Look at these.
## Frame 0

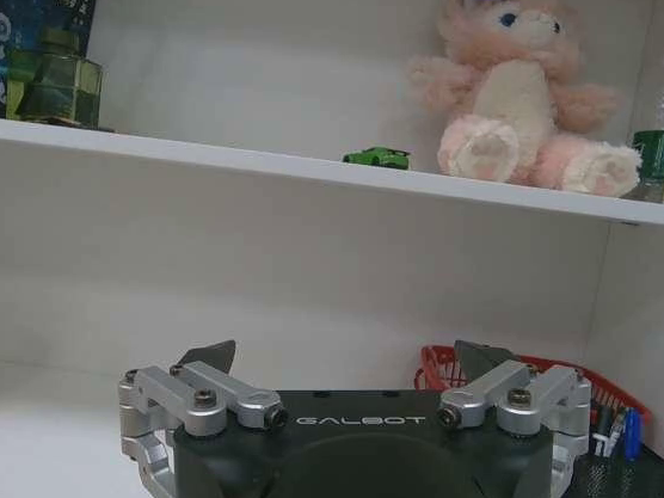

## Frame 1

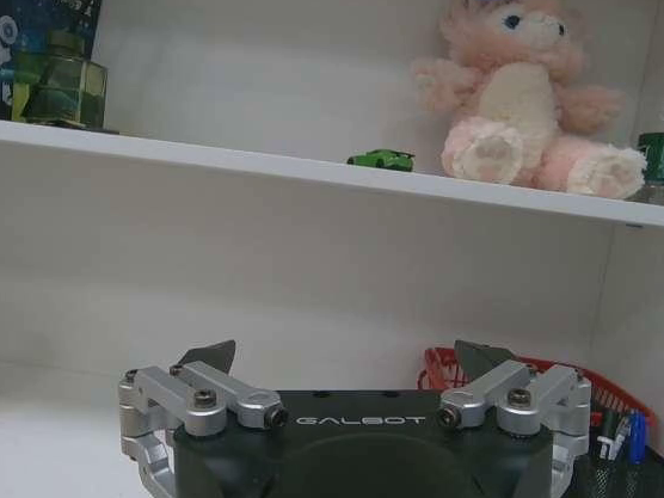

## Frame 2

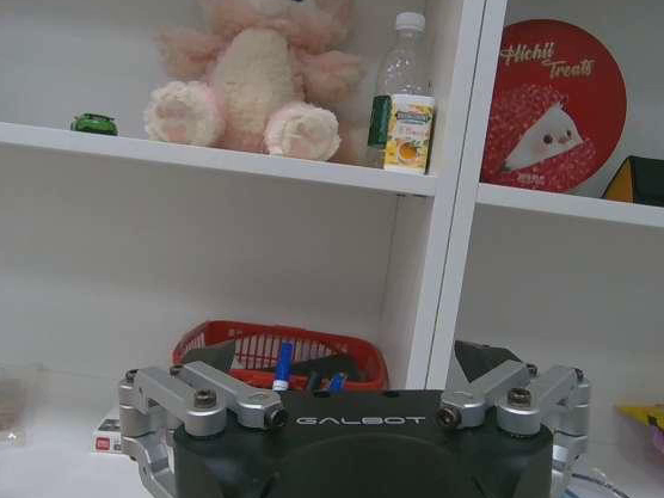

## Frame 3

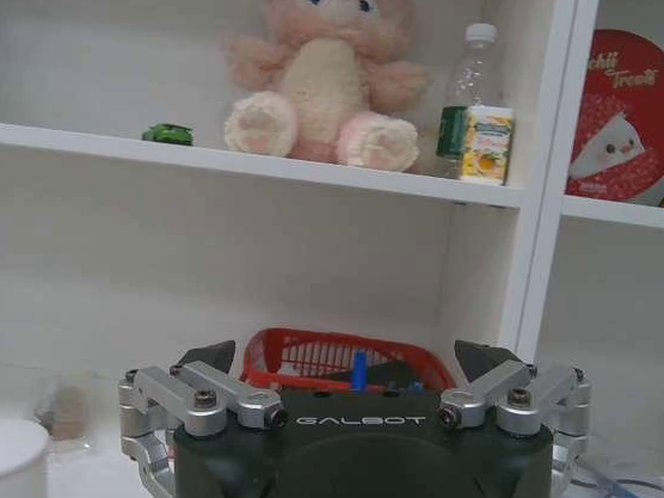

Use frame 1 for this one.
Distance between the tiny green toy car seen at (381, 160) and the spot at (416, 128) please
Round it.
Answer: 0.21m.
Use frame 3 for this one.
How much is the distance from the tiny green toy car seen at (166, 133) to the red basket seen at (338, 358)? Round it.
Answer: 0.40m.
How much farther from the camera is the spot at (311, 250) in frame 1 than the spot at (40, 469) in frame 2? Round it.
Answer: 0.21m.
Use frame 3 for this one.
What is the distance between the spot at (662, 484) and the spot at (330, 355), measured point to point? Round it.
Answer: 0.44m.
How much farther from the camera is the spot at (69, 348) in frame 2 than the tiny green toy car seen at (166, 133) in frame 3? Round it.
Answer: 0.23m.
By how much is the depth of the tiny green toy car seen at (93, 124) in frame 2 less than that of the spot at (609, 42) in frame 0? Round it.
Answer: 0.18m.
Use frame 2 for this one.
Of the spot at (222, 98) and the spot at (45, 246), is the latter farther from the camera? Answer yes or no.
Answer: Yes.
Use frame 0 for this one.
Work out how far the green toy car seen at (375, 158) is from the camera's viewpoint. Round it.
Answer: 0.48m.
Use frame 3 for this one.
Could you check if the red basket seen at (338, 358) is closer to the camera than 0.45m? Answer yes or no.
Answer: No.
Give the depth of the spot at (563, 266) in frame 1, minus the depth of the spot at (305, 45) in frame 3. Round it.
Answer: 0.14m.
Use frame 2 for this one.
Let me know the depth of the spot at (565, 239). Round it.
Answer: 0.68m.
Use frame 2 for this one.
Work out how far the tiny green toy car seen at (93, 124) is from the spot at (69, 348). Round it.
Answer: 0.39m.
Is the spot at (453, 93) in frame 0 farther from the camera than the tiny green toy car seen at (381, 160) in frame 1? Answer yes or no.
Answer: Yes.
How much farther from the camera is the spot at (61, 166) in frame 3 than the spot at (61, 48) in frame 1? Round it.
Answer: 0.13m.
